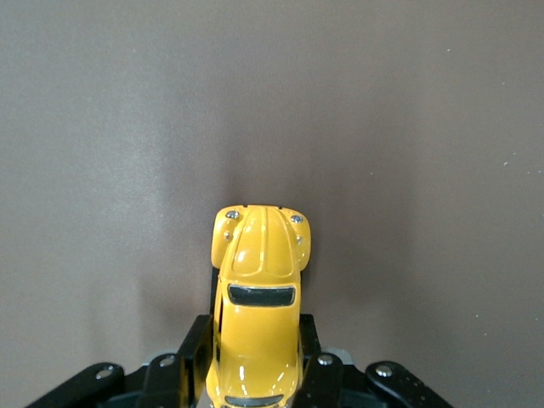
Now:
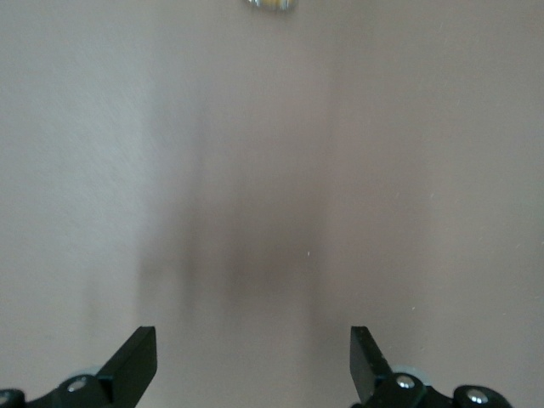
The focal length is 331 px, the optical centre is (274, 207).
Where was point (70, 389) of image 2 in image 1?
on the gripper
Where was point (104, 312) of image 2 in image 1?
out of view
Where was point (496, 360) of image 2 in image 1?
out of view
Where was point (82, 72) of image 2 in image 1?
out of view
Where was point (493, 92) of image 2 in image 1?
out of view
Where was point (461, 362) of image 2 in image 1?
out of view
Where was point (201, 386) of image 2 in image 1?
out of view
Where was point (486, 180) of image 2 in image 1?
out of view
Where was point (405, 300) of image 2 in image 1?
out of view
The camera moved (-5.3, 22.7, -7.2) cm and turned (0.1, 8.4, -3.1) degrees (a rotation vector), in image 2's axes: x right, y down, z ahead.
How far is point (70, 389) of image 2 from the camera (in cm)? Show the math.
In image 1: it moves with the camera, so can't triangulate
Depth by eye: about 10.1 cm
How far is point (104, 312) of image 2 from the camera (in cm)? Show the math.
In image 1: out of view, so can't triangulate
Depth by eye: about 22.7 cm
